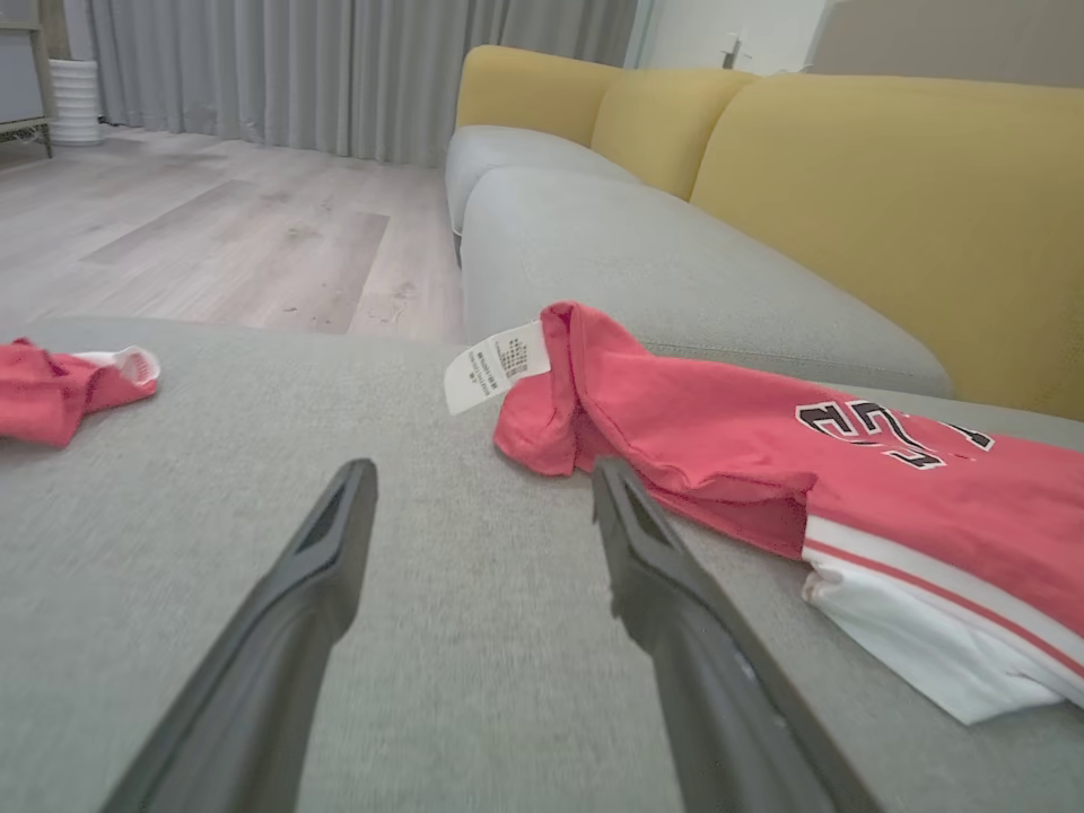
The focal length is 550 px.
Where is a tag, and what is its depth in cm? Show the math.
Pixel: (508, 357)
Edges: (445, 388), (543, 342)
Span in pixels = sqrt((543 - 445)^2 + (388 - 342)^2) = 108 px
Actual span ≈ 5.1 cm
Depth = focal length * actual span / span in pixels = 550 * 5.1 / 108 = 26.0 cm
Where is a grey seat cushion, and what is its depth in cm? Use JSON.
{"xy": [594, 241], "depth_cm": 79.0}
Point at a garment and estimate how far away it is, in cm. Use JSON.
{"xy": [995, 545], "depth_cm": 20.5}
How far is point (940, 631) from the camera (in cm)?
19.1
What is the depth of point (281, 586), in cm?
7.4
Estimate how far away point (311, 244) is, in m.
1.769
